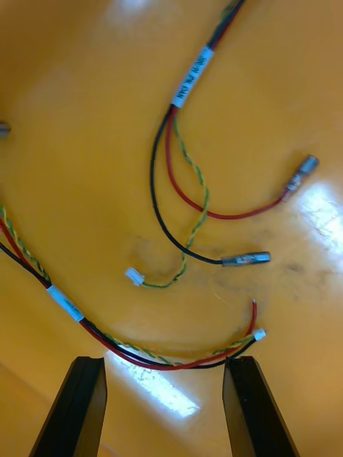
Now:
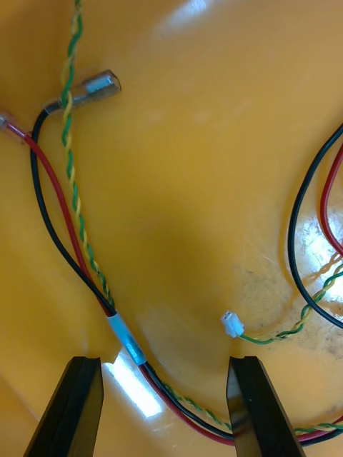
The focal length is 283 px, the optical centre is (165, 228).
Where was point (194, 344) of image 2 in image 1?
[116, 298]
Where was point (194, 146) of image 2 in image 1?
[70, 155]
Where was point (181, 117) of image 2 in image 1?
[55, 137]
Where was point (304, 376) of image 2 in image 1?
[207, 308]
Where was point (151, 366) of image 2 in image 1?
[90, 321]
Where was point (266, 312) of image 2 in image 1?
[160, 263]
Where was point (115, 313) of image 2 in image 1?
[51, 285]
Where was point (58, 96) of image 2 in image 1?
out of view
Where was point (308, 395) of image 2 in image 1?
[215, 322]
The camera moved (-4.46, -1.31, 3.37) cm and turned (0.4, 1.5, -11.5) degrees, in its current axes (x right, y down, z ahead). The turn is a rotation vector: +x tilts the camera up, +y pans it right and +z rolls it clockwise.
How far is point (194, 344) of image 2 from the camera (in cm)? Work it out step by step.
Match in image 1: (116, 298)
Lens distortion: small
Corrected for the turn = (116, 298) rotated by (-0.4, -1.5, 11.5) degrees = (95, 288)
Disparity in x = 95 - 194 = -99 px
Pixels from centre = 95 - 165 = -70 px
Depth = (focal length * move right - pixels from centre * move ahead) / disparity = (283 * (-4.46) - (-70) * 3.37) / (-99) = (-1262.18 - (-235.9)) / (-99) = -1026.28 / (-99) = 10.4 cm
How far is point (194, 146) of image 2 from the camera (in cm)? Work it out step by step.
Match in image 1: (70, 155)
Lens distortion: small
Corrected for the turn = (70, 155) rotated by (-0.4, -1.5, 11.5) degrees = (78, 138)
Disparity in x = 78 - 194 = -116 px
Pixels from centre = 78 - 165 = -87 px
Depth = (focal length * move right - pixels from centre * move ahead) / disparity = (283 * (-4.46) - (-87) * 3.37) / (-116) = (-1262.18 - (-293.19)) / (-116) = -968.99 / (-116) = 8.4 cm
